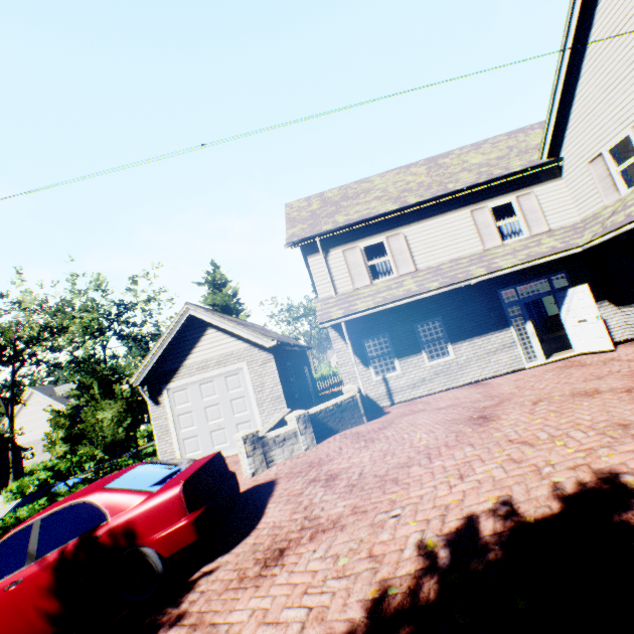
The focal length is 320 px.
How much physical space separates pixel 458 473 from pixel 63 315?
112 feet

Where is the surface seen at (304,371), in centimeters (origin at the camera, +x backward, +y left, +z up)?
(-1878, 74, -319)

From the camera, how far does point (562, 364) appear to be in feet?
34.5

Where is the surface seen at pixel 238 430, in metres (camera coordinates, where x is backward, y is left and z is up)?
(-12.25, 3.00, -4.29)

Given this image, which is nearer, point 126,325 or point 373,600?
point 373,600

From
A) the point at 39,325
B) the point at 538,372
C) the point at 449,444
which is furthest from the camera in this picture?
the point at 39,325

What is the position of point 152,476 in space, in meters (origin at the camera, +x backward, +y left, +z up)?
(-4.76, 2.42, -2.35)

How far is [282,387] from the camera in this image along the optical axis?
12279 mm

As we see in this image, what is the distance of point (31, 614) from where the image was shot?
158 inches

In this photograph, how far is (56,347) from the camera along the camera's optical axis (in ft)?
91.1

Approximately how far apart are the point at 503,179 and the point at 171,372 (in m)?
14.6

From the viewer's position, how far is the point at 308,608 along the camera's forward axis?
2805mm

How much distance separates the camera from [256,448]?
23.7ft

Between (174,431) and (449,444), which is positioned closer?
(449,444)

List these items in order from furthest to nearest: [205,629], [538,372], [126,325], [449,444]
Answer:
[126,325] > [538,372] > [449,444] > [205,629]

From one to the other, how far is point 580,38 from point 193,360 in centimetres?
1671

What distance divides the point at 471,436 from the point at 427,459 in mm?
1018

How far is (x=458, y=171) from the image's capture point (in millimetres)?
14053

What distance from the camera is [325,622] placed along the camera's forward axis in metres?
2.59

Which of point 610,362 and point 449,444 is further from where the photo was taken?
point 610,362

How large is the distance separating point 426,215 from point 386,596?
39.8ft

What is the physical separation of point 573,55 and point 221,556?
1584 centimetres

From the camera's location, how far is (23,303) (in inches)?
1004
